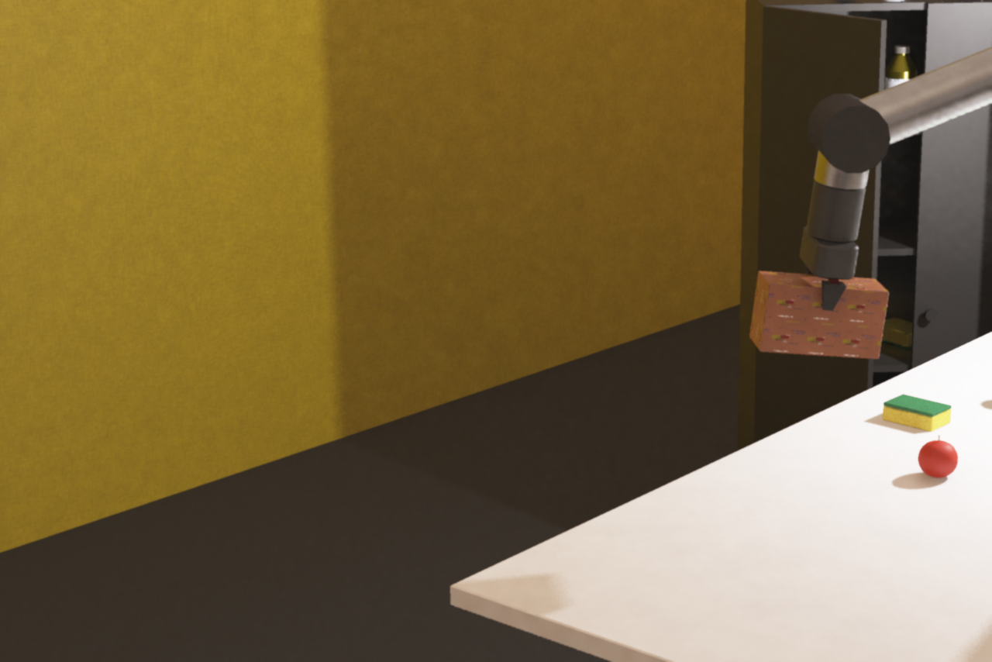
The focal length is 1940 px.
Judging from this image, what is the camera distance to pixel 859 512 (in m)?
2.808

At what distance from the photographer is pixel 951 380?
3.392m

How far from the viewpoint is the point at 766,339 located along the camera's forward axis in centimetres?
272.1

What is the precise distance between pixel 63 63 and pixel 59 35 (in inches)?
2.58

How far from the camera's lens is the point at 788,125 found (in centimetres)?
393.3

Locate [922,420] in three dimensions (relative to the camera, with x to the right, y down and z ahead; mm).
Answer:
(691, 145, 3141)

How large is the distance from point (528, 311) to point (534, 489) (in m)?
0.994

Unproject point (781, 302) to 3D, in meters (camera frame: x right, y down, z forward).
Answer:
(0.399, -0.040, 2.707)

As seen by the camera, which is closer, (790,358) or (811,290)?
(811,290)

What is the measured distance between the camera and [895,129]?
8.639 ft

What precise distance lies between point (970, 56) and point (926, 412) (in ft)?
2.310

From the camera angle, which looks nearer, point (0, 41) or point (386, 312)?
point (0, 41)

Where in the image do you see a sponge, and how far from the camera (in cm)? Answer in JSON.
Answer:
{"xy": [917, 412], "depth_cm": 314.5}

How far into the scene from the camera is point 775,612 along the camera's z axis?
2.483 m

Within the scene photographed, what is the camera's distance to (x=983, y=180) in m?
4.035

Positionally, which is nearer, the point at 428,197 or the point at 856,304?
the point at 856,304

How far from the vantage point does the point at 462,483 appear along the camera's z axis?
16.445 feet

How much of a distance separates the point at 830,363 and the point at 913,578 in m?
1.413
